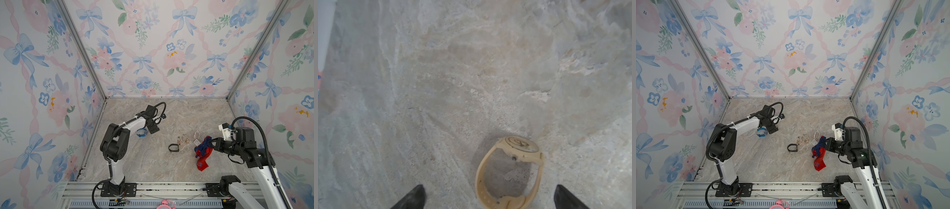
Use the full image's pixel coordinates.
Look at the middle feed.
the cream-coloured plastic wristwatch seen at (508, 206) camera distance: 5 inches
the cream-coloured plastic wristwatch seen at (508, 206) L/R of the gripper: right
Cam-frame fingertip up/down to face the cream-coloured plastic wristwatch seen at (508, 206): down
